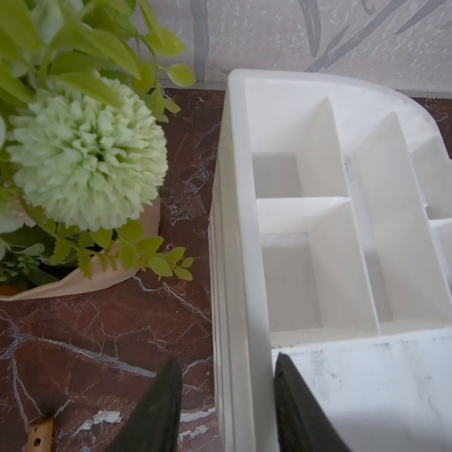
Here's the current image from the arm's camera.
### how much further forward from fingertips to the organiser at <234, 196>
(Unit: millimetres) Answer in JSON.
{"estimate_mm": 53}

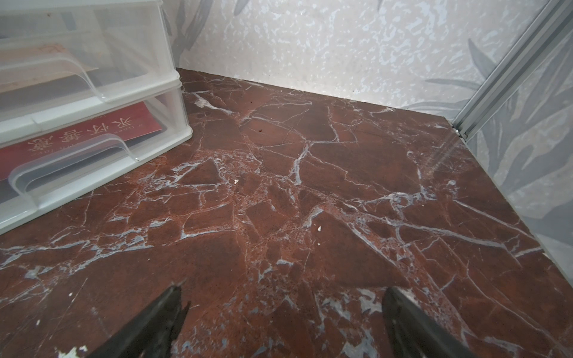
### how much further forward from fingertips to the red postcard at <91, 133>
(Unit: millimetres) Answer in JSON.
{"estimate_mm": 122}

